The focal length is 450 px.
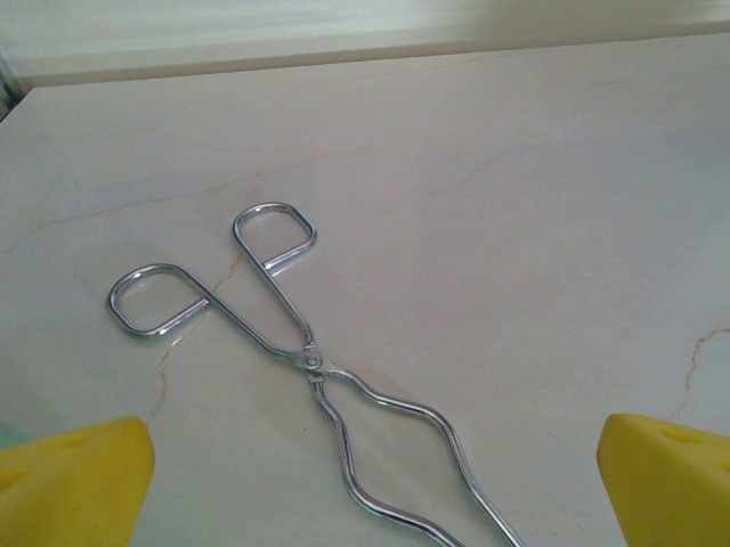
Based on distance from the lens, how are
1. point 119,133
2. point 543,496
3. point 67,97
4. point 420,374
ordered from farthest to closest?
point 67,97 → point 119,133 → point 420,374 → point 543,496

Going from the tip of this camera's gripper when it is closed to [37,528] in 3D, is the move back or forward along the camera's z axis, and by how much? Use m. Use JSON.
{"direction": "back", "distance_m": 0.030}

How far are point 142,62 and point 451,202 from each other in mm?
317

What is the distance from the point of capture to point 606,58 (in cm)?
35.9

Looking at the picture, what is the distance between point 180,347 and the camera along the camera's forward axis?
191 millimetres

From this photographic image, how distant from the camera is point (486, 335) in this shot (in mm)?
189

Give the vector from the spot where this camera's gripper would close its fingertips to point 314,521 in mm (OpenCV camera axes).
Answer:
(-18, 45, 49)

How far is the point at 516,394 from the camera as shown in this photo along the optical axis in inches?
6.70

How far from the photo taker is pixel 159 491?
0.15 m

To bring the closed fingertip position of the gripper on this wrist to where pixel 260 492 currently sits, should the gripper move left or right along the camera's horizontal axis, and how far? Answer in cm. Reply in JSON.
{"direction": "left", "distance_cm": 3.7}

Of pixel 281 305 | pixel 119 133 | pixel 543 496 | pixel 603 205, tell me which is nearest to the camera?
pixel 543 496

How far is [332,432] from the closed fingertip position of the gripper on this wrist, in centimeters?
7.3

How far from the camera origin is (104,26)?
368 mm

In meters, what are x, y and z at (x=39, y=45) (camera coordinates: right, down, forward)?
(-0.275, -0.192, 0.374)

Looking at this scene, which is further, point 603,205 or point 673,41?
point 673,41

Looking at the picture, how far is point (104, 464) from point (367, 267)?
0.500 ft

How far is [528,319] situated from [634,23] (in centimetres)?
36.3

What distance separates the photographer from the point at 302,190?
0.26 meters

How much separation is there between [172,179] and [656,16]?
434 millimetres

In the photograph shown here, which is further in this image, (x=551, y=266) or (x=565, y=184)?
(x=565, y=184)

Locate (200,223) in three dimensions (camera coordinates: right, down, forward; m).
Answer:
(-0.091, -0.027, 0.246)

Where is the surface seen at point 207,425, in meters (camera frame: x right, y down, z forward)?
(-0.059, 0.057, 0.167)

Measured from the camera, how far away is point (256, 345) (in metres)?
0.19

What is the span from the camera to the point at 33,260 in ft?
0.77

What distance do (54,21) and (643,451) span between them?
47.8 centimetres

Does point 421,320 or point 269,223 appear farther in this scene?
point 269,223

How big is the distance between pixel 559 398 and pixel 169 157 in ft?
0.88
